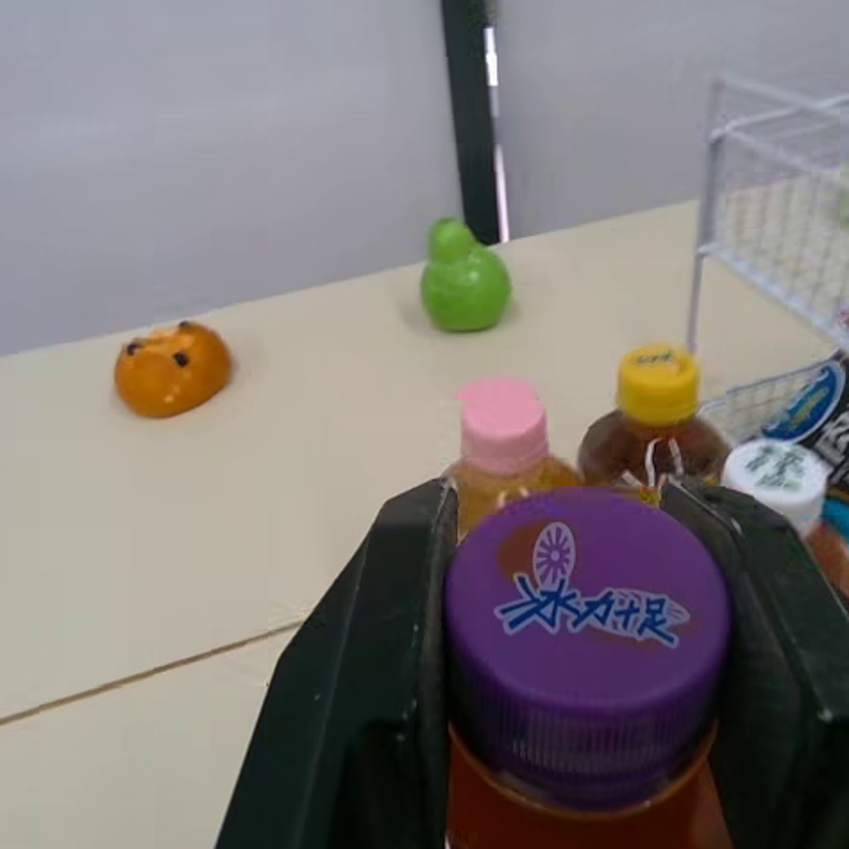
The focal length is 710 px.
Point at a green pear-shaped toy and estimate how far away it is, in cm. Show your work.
Position in the image: (467, 290)
Edge pixels: (466, 226), (466, 329)
Apparent span = 329 - 226 = 103 px
True span ≈ 8.1 cm
Distance from the camera = focal length × true span / apparent span = 710 × 8.1 / 103 = 55.8 cm
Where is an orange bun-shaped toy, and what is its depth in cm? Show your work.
Position in the image: (172, 367)
Edge pixels: (116, 388), (228, 351)
Apparent span = √((228 - 116)² + (388 - 351)²) = 118 px
True span ≈ 8.4 cm
Distance from the camera = focal length × true span / apparent span = 710 × 8.4 / 118 = 50.5 cm
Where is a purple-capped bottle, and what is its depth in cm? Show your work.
Position in the image: (590, 615)
Edge pixels: (579, 488), (601, 807)
Apparent span = √((601 - 579)² + (807 - 488)²) = 320 px
True span ≈ 3.3 cm
Distance from the camera = focal length × true span / apparent span = 710 × 3.3 / 320 = 7.3 cm
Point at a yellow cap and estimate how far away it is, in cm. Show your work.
Position in the image: (658, 385)
Edge pixels: (619, 384), (697, 384)
Apparent span = 697 - 619 = 78 px
True span ≈ 2.8 cm
Distance from the camera = focal length × true span / apparent span = 710 × 2.8 / 78 = 25.5 cm
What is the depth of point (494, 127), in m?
0.804
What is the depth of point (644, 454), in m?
0.267
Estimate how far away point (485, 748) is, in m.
0.071
